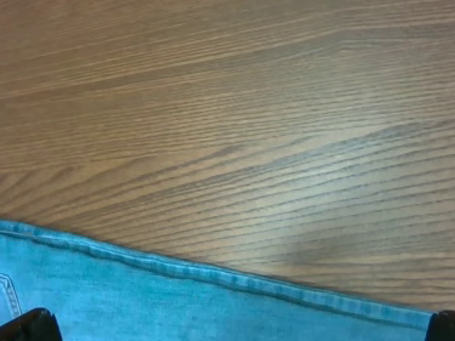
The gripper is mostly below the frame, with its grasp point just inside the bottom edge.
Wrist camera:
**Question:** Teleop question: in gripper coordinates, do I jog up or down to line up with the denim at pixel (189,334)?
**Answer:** down

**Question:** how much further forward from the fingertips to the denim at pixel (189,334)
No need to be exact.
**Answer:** 22 cm

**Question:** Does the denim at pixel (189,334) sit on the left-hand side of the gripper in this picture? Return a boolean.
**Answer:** true

